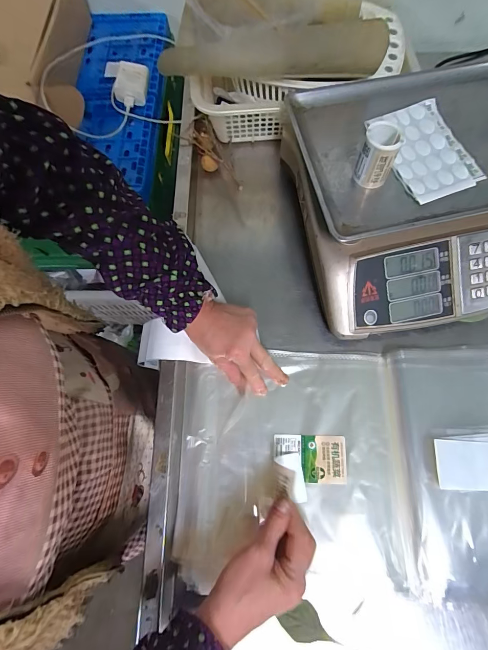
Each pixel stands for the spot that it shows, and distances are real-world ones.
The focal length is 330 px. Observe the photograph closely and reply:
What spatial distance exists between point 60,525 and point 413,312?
1.412ft

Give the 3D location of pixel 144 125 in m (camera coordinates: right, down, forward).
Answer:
(-0.153, -0.315, 0.529)

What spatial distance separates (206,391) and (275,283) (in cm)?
19.2

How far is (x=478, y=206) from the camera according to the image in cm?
37.7

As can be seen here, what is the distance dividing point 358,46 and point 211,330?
1.354ft

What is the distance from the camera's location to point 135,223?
1.075 feet

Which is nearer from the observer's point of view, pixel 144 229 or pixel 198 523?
pixel 144 229

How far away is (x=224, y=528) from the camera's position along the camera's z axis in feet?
1.259

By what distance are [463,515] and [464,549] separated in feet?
0.111

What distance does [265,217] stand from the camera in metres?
0.536

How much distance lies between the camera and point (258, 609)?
0.940 feet

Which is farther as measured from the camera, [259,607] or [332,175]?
[332,175]

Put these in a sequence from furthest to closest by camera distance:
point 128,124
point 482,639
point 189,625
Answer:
point 128,124 → point 482,639 → point 189,625

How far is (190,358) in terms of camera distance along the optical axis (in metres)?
0.428

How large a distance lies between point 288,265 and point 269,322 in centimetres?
10.0

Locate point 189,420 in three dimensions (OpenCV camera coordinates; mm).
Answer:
(-68, 124, 429)

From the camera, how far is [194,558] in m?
0.373

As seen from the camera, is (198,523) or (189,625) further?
(198,523)

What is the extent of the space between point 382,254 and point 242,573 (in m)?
0.381

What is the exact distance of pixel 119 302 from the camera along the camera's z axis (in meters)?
0.785

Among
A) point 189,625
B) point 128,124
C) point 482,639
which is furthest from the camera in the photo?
point 128,124

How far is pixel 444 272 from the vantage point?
1.363 ft

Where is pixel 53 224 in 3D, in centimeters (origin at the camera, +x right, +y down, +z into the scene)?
(-16.2, -8.7, 29.5)
